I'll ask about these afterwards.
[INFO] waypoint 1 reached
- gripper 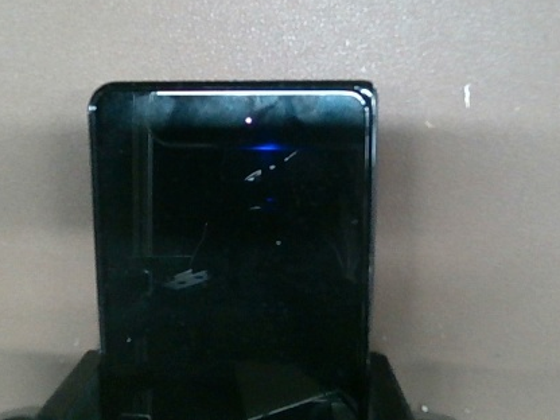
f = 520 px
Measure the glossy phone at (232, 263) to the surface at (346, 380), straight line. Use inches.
1.6 inches
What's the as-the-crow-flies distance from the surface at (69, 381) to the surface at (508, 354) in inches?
4.6 inches
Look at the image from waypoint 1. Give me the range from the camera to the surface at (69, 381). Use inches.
5.3 inches
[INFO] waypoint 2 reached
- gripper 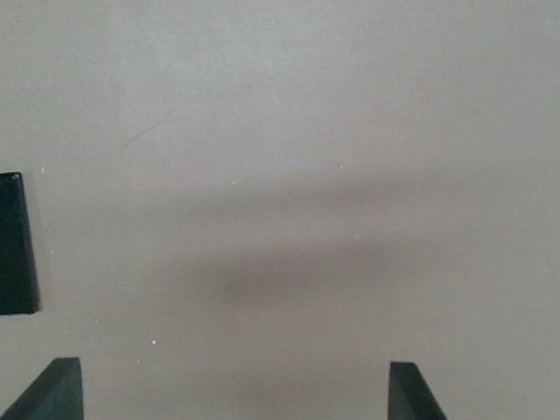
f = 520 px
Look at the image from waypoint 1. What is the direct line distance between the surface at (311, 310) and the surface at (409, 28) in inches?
3.0 inches
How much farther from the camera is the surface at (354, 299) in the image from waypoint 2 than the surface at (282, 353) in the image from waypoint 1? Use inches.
18.2 inches
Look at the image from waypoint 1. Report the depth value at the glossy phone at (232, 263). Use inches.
5.1 inches
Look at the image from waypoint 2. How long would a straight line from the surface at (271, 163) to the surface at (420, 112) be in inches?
6.7 inches
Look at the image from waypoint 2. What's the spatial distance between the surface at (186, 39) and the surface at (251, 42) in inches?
2.7 inches
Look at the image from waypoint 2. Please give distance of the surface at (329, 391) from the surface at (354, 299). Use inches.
4.5 inches
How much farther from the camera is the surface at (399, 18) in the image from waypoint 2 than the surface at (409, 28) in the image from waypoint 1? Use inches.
16.2 inches
